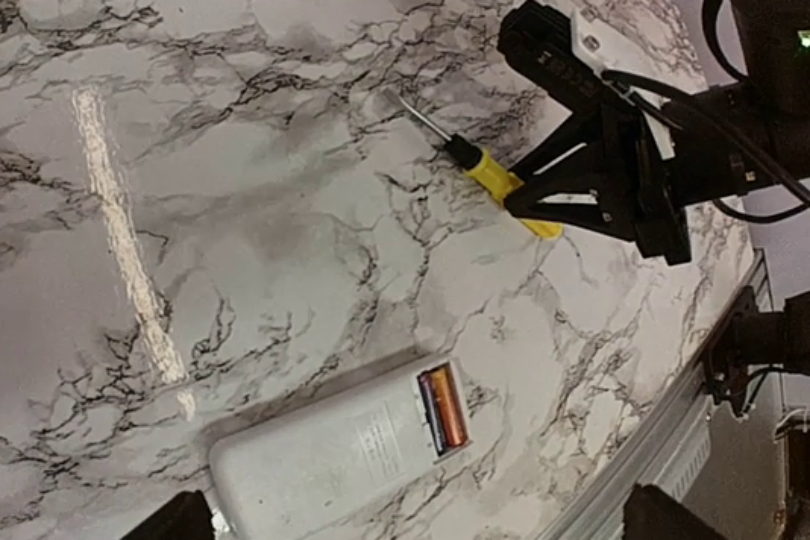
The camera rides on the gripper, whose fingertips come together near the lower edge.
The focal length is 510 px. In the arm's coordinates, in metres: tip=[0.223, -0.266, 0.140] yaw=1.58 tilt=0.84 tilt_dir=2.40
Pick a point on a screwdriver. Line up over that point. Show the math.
Screwdriver: pixel (469, 156)
Spot straight below the gripper: (231, 430)
Error right in the image ≈ 0.127 m
Error up in the image ≈ 0.139 m
Image right, in the arm's axes = (cos(yaw), sin(yaw)) = (cos(1.58), sin(1.58)) = (-0.009, 1.000)
Image up, in the arm's axes = (-sin(yaw), cos(yaw)) = (-1.000, -0.009)
Move = error right × image right + error up × image up = 0.127 × (-0.009, 1.000) + 0.139 × (-1.000, -0.009) = (-0.140, 0.126) m
Target = tip + move = (0.223, -0.266) + (-0.140, 0.126) = (0.083, -0.140) m
Length of the move = √((-0.140)² + 0.126²) = 0.188 m
Lined up before the move (within 0.02 m)? 0.188 ≥ 0.02, so no
